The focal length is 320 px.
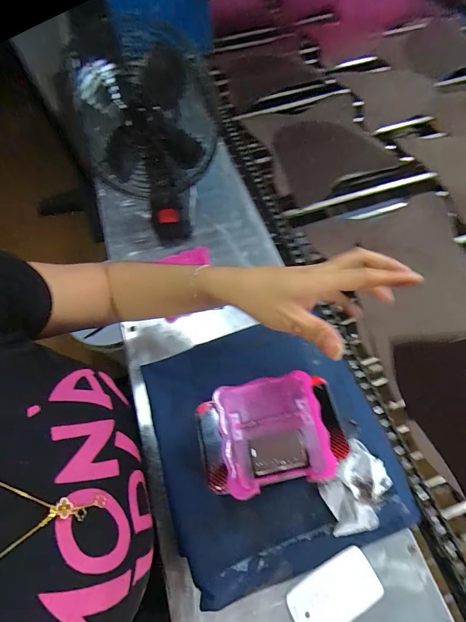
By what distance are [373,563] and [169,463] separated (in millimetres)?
275

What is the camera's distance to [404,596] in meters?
0.365

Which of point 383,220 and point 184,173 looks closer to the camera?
point 184,173

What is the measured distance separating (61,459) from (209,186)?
56.4 centimetres

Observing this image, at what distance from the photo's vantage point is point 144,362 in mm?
495

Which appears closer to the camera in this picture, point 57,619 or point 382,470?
point 57,619

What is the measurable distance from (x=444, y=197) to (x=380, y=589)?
0.669 metres

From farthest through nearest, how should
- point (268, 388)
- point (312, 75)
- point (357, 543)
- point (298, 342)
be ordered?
point (312, 75)
point (298, 342)
point (357, 543)
point (268, 388)

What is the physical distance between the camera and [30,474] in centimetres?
21.1

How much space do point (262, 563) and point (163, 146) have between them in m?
0.557

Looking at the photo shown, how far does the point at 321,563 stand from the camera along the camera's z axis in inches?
14.90

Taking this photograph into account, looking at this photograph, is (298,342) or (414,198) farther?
(414,198)

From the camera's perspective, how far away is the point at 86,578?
213mm

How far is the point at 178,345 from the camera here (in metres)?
0.512

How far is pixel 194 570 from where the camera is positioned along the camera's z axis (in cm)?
37.5

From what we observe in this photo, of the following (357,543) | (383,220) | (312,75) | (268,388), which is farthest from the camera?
(312,75)

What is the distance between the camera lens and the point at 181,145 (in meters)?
0.461

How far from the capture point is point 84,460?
0.250m

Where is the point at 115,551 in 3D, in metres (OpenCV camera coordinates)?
(-0.086, 0.176, 0.235)

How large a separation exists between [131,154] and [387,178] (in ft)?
1.732

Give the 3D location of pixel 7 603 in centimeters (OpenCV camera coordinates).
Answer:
(-12.2, 15.8, 17.4)

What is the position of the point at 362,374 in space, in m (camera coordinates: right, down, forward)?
(0.202, 0.099, 0.500)

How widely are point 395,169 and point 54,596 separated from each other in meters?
0.833
